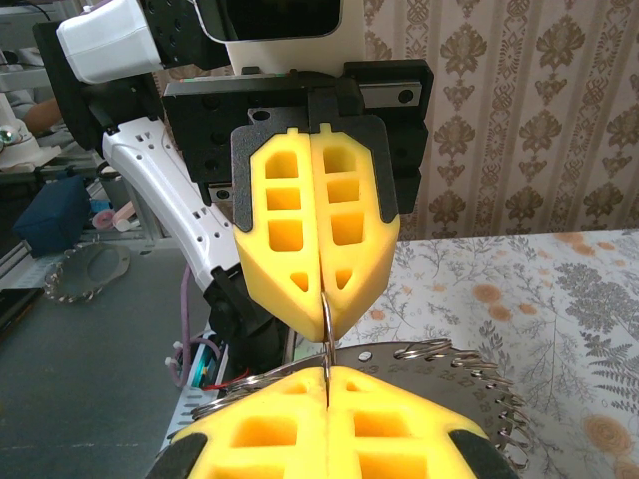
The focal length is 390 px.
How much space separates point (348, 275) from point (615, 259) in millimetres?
657

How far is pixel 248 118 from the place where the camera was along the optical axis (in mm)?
146

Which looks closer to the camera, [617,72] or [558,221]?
[617,72]

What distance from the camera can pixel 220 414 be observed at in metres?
0.070

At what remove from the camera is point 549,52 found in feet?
1.898

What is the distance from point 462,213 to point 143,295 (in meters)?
0.580

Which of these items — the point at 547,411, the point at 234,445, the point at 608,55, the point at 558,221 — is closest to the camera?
the point at 234,445

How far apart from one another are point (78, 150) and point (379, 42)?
40.90 inches

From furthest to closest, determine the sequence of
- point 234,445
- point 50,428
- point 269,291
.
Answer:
point 50,428 → point 269,291 → point 234,445

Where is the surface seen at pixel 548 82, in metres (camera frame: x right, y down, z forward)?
(0.358, -0.246, 0.602)

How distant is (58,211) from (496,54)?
80.7 centimetres

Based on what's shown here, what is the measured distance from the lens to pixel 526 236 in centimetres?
66.3

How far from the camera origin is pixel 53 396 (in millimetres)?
475

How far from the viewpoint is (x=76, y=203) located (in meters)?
0.804

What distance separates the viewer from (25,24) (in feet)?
2.130

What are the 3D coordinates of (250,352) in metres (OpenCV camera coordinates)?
(-0.078, 0.127, 0.441)

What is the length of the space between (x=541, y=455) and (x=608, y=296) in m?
0.279

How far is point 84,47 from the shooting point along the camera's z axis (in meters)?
0.349

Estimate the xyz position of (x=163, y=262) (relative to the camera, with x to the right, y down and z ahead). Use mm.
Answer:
(-277, 41, 692)

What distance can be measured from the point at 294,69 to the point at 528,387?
43.5 centimetres

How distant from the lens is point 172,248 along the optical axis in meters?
0.726

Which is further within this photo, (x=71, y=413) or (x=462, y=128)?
(x=462, y=128)

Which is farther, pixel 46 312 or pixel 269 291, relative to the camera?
pixel 46 312
